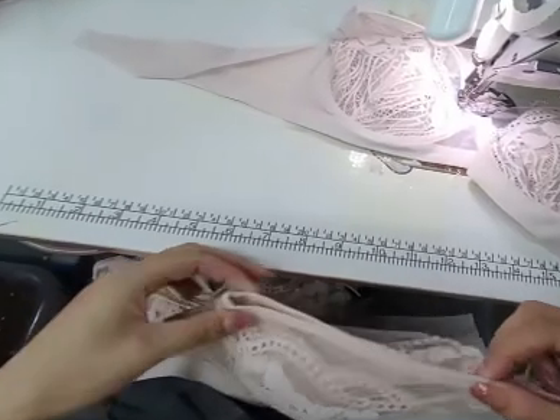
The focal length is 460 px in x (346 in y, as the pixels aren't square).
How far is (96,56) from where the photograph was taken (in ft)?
1.187

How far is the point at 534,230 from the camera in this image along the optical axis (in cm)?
31.4

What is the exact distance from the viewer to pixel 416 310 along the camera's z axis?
443mm

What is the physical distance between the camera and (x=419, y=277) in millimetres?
323

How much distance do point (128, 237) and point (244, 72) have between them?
192 mm

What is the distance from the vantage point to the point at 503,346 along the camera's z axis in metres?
0.217

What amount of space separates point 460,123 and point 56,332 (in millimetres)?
330

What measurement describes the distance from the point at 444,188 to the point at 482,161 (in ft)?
0.132

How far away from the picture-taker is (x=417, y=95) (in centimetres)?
34.8

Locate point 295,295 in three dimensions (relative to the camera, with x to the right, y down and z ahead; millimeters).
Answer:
(16, 103, 443)

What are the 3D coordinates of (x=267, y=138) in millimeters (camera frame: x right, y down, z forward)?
(-9, -74, 346)

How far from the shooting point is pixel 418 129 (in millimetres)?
351

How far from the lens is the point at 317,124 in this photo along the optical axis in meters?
0.348

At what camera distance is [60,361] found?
228mm

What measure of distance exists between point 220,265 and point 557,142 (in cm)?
27.8

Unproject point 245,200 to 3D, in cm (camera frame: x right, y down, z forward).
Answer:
(-2.3, -1.0, 33.5)
